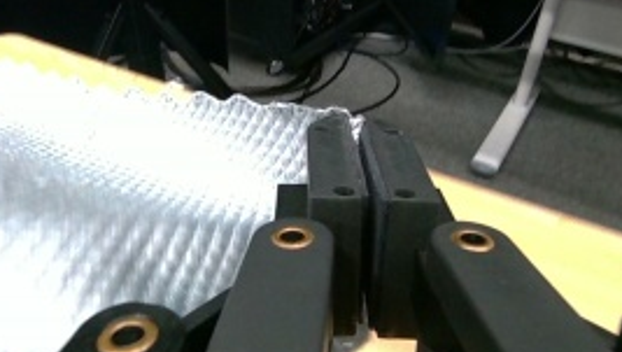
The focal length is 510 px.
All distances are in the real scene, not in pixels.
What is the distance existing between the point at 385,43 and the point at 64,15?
3.516 feet

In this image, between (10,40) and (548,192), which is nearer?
(10,40)

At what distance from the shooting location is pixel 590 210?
47.42 inches

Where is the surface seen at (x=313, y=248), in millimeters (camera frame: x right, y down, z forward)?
(0, 10, 70)

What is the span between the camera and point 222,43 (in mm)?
1382

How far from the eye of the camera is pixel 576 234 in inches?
12.69

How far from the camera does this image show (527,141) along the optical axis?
4.608ft

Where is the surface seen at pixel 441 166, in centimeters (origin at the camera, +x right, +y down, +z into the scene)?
(34.2, -2.6, 132.9)

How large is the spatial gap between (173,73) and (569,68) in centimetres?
131.5

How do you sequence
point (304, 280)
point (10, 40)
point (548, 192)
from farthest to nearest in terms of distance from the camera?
point (548, 192)
point (10, 40)
point (304, 280)

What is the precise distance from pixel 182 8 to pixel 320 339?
1.47 metres

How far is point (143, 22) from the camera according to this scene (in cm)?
139.6

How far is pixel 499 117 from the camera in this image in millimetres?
1429

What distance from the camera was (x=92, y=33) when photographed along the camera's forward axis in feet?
4.62

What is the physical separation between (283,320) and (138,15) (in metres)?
1.48

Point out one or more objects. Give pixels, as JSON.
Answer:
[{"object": "cloth", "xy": [29, 201]}]

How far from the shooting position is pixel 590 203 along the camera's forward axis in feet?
4.01

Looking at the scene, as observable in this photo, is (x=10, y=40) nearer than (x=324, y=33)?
Yes
